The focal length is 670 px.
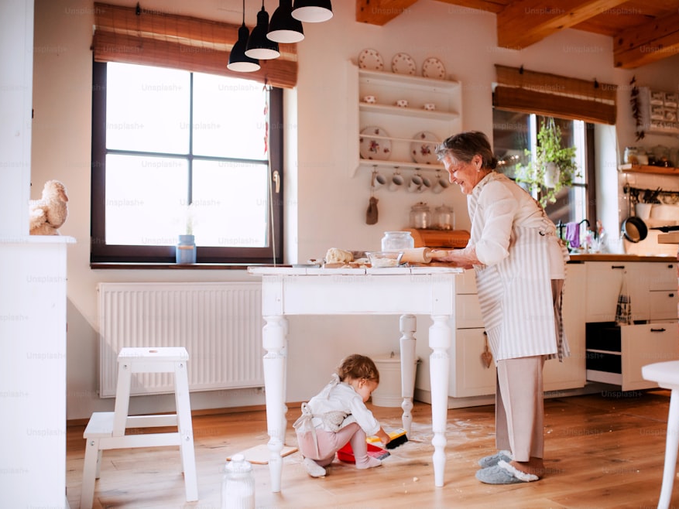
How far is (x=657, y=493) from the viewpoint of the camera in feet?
7.64

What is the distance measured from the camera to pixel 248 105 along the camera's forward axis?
4220 millimetres

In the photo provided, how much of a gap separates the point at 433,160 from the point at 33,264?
10.4ft

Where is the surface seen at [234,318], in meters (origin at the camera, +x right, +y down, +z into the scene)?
(-0.59, 0.36, 3.83)

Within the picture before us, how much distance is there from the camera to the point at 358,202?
428cm

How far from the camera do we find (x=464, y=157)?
2.62m

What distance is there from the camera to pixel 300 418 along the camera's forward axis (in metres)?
2.65

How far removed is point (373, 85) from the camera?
4378 millimetres

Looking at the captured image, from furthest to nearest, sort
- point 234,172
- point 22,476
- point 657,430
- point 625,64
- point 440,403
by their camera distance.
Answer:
1. point 625,64
2. point 234,172
3. point 657,430
4. point 440,403
5. point 22,476

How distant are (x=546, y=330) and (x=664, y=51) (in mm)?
3562

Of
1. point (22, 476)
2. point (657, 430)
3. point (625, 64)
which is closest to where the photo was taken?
point (22, 476)

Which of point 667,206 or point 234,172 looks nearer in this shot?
point 234,172

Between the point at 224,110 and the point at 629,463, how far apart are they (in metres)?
2.94

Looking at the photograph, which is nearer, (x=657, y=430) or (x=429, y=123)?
(x=657, y=430)

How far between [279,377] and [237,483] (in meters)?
0.45

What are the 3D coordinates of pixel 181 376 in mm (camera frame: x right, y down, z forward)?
(-550, 425, 2358)

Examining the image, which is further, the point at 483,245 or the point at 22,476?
the point at 483,245

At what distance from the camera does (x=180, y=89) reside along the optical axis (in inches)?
159

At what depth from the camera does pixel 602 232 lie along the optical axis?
524cm

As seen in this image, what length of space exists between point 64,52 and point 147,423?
2.06m

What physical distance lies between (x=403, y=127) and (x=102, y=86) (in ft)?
6.20

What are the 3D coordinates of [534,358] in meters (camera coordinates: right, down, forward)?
(0.72, 0.38, 2.47)

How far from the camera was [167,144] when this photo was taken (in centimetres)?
399
